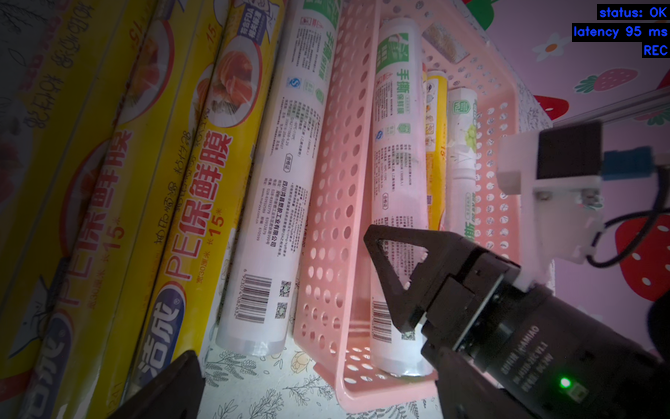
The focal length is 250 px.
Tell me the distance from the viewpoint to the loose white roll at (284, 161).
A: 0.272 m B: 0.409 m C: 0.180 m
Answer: C
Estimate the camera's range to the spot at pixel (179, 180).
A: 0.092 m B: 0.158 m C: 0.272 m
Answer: B
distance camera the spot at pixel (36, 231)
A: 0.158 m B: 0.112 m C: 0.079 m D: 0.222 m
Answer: B
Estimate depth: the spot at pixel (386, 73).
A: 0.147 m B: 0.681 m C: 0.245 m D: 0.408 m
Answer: C
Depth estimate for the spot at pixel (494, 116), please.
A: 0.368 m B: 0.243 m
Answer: A
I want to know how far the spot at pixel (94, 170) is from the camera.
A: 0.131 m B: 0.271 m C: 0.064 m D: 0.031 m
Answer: A
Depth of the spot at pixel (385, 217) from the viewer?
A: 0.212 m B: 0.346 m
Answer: A
